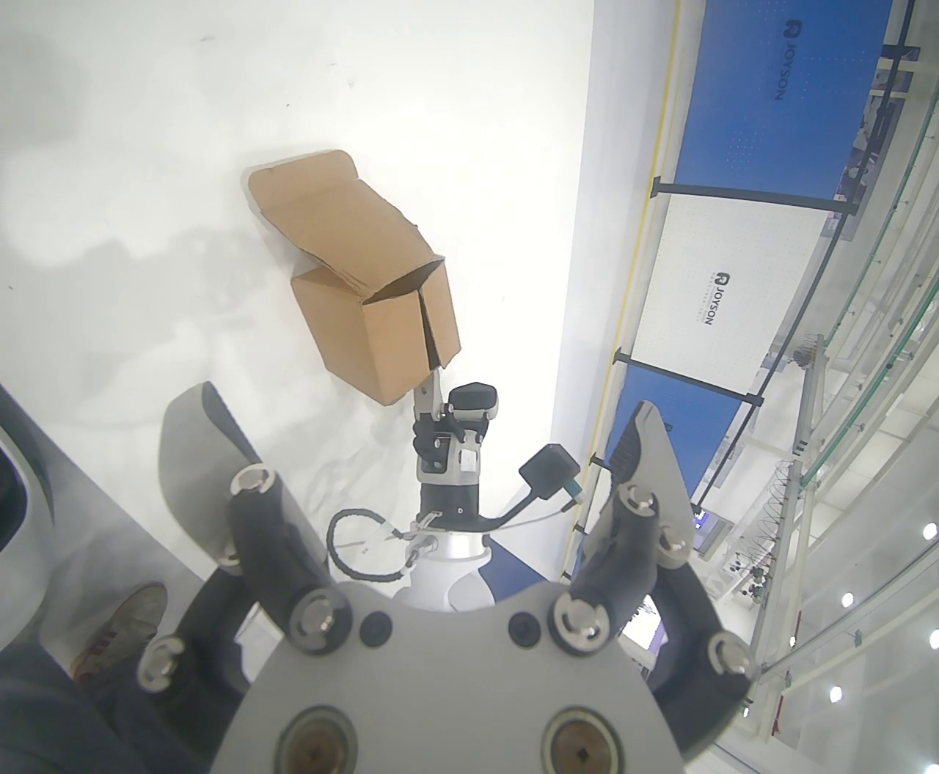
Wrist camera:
Can you estimate how long the cardboard is?

about 6.5 in

Looking at the cardboard, how wide is it?

about 3.9 in

